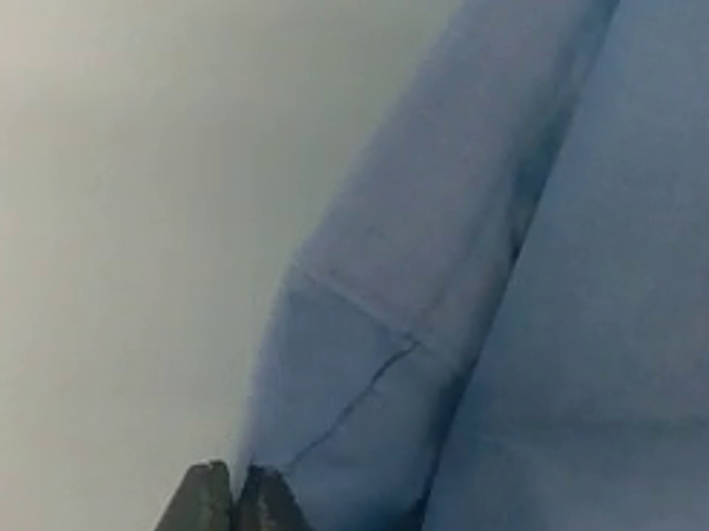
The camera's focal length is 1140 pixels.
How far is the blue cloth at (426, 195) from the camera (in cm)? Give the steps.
Real span: about 2.4 cm
Endpoints: (358, 170), (522, 230)
Span in pixels = sqrt((522 - 358)^2 + (230 - 170)^2) = 175 px
Depth = focal length * real span / span in pixels = 1140 * 2.4 / 175 = 15.6 cm
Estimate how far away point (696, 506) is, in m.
0.168
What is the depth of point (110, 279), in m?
0.169
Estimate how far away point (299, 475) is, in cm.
16.6
